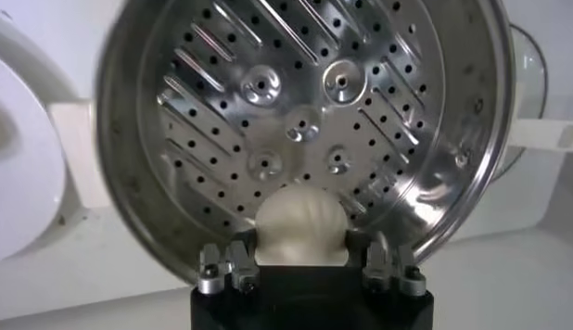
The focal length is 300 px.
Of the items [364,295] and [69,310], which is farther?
[69,310]

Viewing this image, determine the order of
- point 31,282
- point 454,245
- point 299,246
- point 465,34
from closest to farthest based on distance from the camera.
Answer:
point 299,246 → point 465,34 → point 31,282 → point 454,245

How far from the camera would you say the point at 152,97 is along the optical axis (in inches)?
9.77

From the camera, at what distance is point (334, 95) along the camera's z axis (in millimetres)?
273

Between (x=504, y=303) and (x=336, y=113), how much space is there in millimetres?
412

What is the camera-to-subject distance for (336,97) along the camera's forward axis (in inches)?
10.81

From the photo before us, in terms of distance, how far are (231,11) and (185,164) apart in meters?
0.14

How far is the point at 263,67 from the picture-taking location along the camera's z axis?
10.01 inches

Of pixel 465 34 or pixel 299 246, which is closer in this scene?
pixel 299 246

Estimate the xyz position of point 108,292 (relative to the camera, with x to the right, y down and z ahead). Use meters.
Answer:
(-0.281, 0.202, 0.477)

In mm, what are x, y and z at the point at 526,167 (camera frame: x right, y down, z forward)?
(437, 4, 548)

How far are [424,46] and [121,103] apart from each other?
253 millimetres

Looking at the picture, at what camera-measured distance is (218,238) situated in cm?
30.9

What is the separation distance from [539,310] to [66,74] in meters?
0.70

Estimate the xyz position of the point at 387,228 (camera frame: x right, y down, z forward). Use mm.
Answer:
(103, 65, 309)

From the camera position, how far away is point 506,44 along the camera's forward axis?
0.21 meters

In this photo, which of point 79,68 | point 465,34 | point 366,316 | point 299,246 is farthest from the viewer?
point 79,68

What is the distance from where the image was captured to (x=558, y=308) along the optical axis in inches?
17.11

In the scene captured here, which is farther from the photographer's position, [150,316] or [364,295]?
[150,316]

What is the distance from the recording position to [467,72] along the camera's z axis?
0.837 ft

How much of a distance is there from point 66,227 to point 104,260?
0.241ft

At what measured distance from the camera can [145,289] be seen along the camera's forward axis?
1.602 ft

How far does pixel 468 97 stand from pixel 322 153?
0.14 metres
